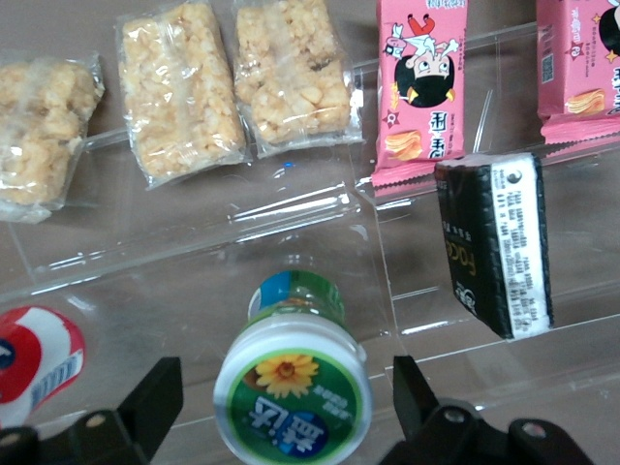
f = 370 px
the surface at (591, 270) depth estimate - 30cm
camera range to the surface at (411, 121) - 21cm
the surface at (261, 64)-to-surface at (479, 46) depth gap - 4cm
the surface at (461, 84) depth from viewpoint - 21cm
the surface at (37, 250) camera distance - 28cm
